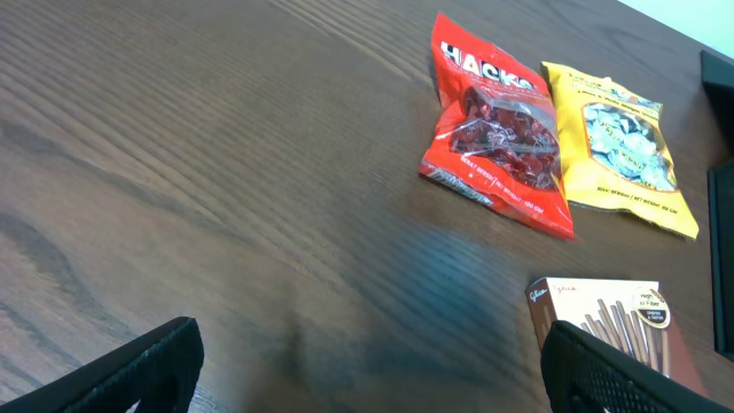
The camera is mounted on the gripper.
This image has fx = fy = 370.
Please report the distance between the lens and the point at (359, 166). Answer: 23.9 centimeters
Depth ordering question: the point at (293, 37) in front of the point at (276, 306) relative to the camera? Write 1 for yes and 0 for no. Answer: 0
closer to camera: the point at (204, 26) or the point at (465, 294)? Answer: The point at (465, 294)
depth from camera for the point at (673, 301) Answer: 24.5 centimeters
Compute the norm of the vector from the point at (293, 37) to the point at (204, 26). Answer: 6.4 centimeters
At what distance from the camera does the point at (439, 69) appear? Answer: 27.1 centimeters
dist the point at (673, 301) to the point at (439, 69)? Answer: 22.4 centimeters
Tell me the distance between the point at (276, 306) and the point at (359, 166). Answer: 10.1 centimeters
